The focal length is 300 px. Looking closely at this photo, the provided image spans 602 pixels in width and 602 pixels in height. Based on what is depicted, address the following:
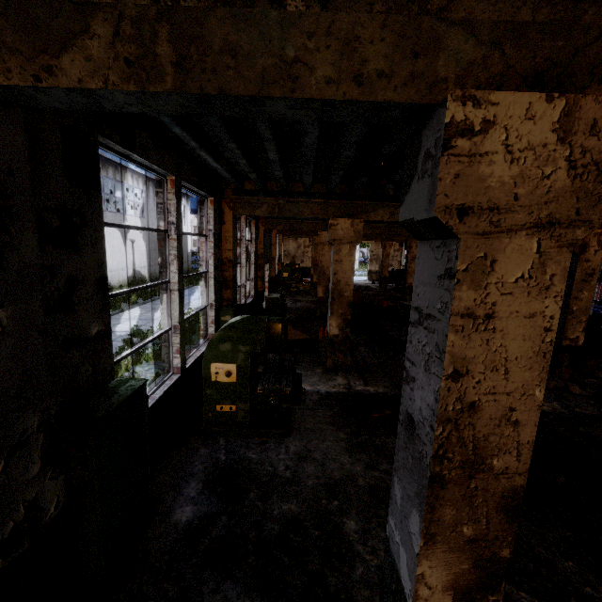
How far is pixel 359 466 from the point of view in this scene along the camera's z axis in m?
4.55

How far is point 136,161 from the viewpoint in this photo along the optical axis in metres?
3.71

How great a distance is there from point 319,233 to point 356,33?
12.0 metres

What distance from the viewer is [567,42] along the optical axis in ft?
4.41

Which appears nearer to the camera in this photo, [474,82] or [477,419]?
[474,82]

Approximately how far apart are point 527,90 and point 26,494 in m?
3.70

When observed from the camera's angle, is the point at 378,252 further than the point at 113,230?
Yes

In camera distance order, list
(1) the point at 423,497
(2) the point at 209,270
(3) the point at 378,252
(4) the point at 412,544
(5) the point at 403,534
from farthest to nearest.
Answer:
(3) the point at 378,252 → (2) the point at 209,270 → (5) the point at 403,534 → (4) the point at 412,544 → (1) the point at 423,497

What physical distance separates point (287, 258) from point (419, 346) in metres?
29.5

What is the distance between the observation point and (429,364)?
1735 mm

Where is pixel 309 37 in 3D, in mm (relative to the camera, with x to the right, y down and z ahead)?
(40, -1186, 1353)

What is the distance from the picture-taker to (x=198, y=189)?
559 cm

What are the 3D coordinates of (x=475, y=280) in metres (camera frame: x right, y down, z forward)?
(0.86, -0.10, 1.48)

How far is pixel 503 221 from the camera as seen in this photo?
1.43 m

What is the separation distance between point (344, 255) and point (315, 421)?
12.8 ft

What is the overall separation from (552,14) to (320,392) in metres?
6.46

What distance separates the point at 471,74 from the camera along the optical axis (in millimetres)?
1411

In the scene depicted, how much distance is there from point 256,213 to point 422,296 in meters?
6.16

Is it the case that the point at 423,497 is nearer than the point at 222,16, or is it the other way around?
the point at 222,16

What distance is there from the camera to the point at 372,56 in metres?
1.38

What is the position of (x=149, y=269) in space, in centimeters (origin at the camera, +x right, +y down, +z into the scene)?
(-1192, -247, 2362)

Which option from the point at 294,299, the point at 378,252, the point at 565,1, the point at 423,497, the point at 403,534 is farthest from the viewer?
the point at 378,252

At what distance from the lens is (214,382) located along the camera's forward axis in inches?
196
